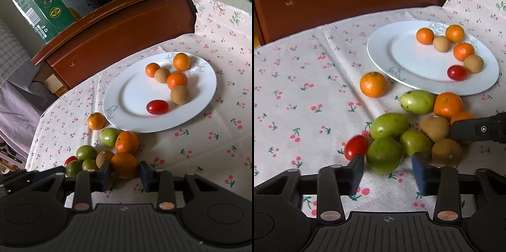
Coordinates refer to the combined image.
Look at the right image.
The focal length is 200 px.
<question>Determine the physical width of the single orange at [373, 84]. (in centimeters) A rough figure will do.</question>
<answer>3 cm</answer>
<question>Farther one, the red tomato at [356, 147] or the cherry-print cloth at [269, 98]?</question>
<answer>The cherry-print cloth</answer>
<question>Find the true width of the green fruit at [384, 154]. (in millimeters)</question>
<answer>32 mm</answer>
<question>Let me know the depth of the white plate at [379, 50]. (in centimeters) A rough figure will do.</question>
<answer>28 cm</answer>
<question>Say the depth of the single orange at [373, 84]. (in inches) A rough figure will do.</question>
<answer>9 in</answer>
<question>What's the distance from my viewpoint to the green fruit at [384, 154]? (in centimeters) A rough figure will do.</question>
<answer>16 cm</answer>
